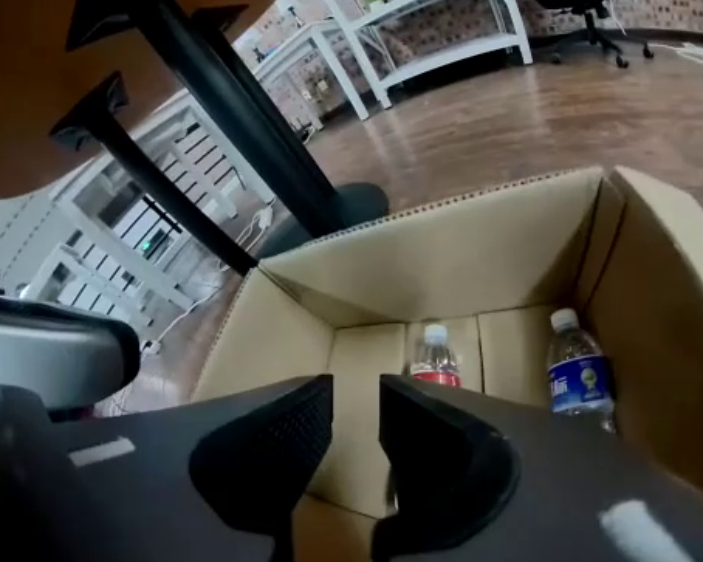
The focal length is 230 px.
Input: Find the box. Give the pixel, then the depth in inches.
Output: 508,243, 7.8 inches
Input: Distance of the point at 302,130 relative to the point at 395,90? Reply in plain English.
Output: The direct distance between the point at 395,90 and the point at 302,130 works out to 43.2 inches.
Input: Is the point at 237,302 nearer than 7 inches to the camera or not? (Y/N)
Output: N
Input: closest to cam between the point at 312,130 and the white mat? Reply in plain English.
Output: I don't see any white mat in this image.
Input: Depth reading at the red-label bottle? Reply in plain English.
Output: Relative to the camera, the red-label bottle sits at a depth of 10.8 inches.
